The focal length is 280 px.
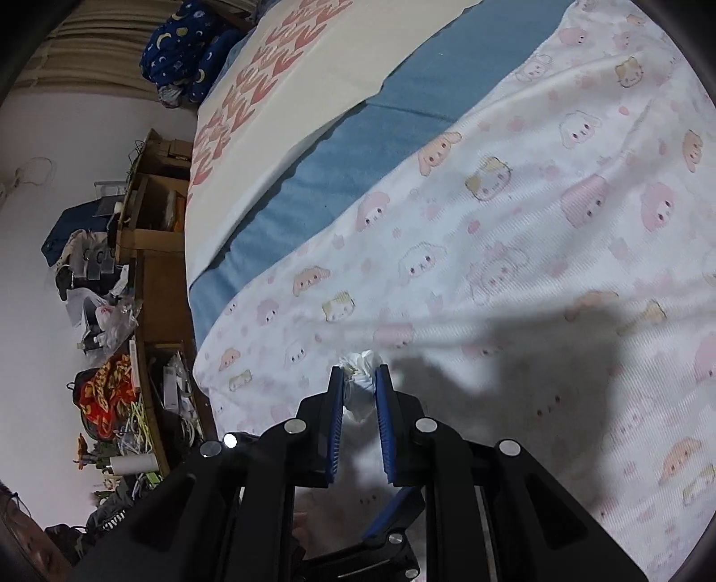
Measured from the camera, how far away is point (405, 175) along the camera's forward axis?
19.9cm

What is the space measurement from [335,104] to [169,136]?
2.275 meters

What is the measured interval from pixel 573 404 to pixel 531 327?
0.057 metres

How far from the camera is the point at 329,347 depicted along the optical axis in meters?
0.246

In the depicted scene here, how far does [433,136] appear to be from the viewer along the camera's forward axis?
0.648 feet

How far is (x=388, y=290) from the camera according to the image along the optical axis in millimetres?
216

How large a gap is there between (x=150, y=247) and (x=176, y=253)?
187mm

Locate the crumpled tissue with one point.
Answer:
(360, 381)

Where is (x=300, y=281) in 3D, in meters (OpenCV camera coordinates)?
(-0.059, -0.024, 0.275)

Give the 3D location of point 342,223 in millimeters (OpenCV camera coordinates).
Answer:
(-16, -78, 251)

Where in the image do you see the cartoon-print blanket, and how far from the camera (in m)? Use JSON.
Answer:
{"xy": [515, 251], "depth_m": 0.149}

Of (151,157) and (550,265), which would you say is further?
(151,157)

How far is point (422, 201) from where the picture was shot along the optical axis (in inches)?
7.31

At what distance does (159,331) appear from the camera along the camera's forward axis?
108.5 cm

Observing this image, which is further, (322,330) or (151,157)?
(151,157)

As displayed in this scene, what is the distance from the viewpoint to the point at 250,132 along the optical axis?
17.07 inches

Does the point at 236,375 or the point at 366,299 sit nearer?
the point at 366,299

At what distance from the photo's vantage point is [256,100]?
45.1 centimetres

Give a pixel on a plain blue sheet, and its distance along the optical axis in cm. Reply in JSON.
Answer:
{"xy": [340, 179], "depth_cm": 26.2}

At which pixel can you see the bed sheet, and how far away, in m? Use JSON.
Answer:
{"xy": [358, 148], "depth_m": 0.250}

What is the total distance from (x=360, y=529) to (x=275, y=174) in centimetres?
41.9
